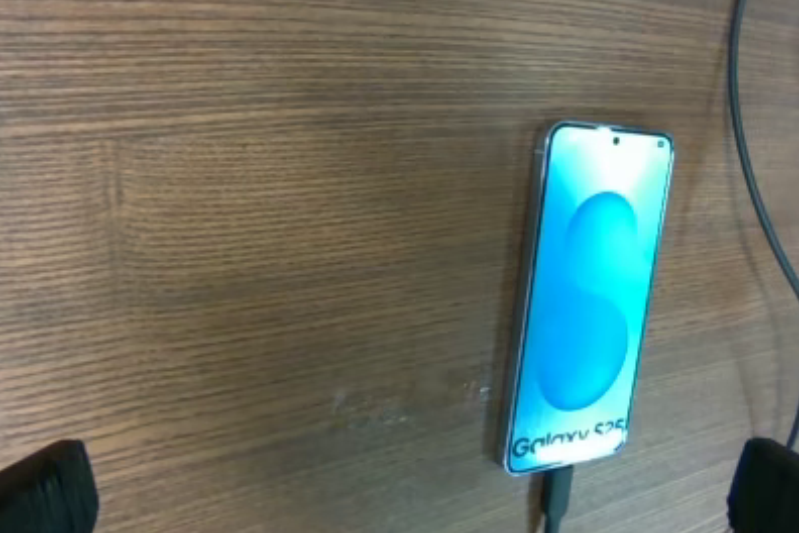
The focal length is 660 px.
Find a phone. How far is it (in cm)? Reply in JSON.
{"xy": [602, 178], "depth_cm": 26.2}
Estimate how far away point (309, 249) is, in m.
0.215
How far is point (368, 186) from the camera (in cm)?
22.1
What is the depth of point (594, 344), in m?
0.277
